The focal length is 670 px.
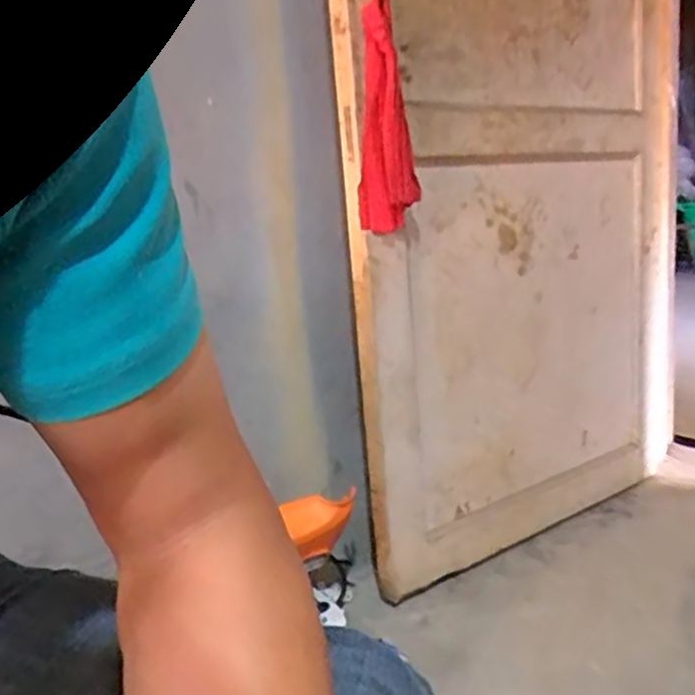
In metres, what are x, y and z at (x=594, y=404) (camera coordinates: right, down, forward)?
(0.562, 0.130, 1.509)

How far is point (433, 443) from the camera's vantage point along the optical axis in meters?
1.208

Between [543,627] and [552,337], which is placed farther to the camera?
[552,337]

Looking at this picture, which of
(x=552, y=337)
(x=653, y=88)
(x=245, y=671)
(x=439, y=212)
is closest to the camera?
(x=245, y=671)

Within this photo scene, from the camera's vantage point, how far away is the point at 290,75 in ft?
3.836

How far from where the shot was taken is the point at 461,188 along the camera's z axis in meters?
1.216

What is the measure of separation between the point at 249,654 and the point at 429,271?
995 millimetres

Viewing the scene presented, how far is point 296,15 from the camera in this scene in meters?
1.147

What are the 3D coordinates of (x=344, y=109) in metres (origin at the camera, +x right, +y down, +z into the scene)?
(-0.005, -0.386, 1.099)

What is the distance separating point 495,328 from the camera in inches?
50.78

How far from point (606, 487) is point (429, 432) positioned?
54.6cm

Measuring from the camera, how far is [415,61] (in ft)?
3.760

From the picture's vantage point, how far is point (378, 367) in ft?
3.610

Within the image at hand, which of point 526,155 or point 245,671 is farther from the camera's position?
point 526,155

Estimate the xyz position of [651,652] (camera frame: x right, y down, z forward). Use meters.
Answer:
(0.456, 0.458, 0.984)

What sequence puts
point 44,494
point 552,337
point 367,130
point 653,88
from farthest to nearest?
point 653,88 > point 552,337 > point 367,130 > point 44,494

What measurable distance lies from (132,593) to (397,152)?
915 mm

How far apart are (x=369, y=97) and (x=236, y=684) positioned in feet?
3.202

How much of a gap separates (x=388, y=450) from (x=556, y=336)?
54.3 centimetres

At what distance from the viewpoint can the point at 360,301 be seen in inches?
44.39

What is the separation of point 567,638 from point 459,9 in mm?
1084

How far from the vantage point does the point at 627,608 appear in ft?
3.567

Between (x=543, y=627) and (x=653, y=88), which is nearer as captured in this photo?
(x=543, y=627)
